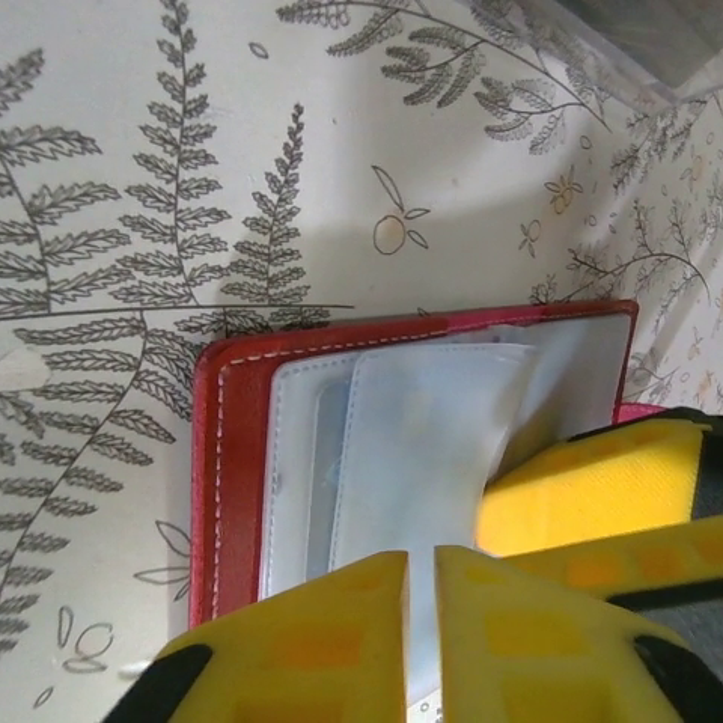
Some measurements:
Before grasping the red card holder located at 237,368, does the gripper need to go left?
Yes.
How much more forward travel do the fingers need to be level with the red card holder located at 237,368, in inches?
0.6 in.
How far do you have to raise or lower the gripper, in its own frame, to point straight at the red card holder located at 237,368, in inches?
1.1 in up.
